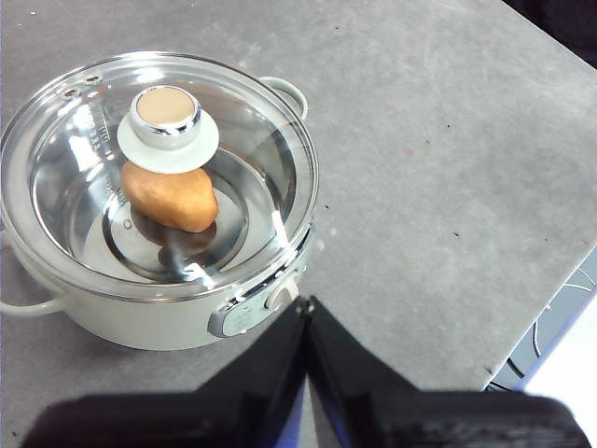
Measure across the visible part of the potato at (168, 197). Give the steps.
Real size ≈ 7.9 cm
Edge pixels: (124, 193), (216, 202)
Size in the image = √((216 - 124)² + (202 - 193)²) = 92 px
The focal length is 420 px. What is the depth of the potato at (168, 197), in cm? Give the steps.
Distance from the camera = focal length × real size / size in the image = 420 × 7.9 / 92 = 36.1 cm
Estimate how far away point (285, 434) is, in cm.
9.7
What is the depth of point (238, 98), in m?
0.40
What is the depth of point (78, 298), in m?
0.30
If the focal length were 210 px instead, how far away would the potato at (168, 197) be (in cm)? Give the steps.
Distance from the camera = focal length × real size / size in the image = 210 × 7.9 / 92 = 18.0 cm
